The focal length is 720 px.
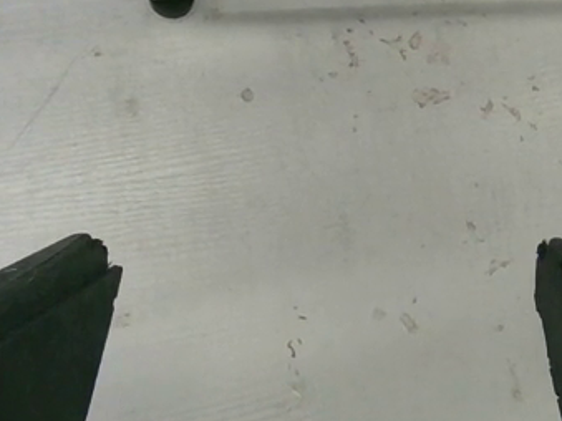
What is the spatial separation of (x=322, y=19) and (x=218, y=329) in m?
0.171

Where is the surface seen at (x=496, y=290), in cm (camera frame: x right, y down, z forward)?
(11.7, 4.3, 38.3)

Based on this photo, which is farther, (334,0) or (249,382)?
(334,0)

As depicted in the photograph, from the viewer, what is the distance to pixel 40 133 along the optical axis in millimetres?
353

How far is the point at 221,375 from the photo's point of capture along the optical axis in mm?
356

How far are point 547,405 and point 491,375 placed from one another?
37 mm

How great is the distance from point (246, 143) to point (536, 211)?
0.166m

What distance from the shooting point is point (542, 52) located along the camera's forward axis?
1.320 ft

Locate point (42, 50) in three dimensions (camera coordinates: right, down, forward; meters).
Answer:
(-0.116, -0.078, 0.356)

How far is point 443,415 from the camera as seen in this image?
0.372 meters

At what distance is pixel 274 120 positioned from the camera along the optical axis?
0.372 metres

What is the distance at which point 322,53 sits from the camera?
38.0 centimetres

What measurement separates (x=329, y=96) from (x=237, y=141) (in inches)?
2.15

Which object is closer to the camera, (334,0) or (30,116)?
(30,116)

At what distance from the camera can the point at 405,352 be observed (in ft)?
1.219

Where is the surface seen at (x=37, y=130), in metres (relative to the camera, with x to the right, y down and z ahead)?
(-0.116, -0.039, 0.352)

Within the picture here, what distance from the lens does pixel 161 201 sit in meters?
0.359

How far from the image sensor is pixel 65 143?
13.94 inches

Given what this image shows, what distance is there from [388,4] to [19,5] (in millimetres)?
191

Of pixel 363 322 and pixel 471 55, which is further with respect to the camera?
pixel 471 55

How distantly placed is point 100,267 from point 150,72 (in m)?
0.234
